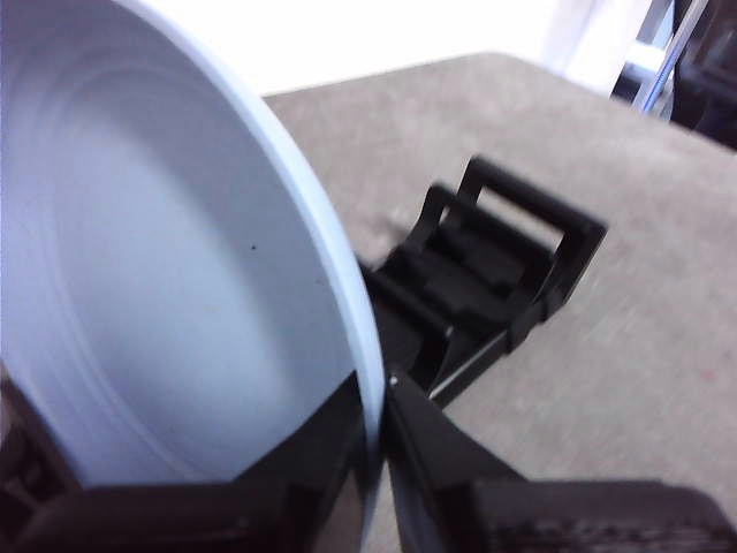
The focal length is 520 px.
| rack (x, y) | (494, 266) |
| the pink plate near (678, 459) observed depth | no pink plate visible |
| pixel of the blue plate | (174, 289) |
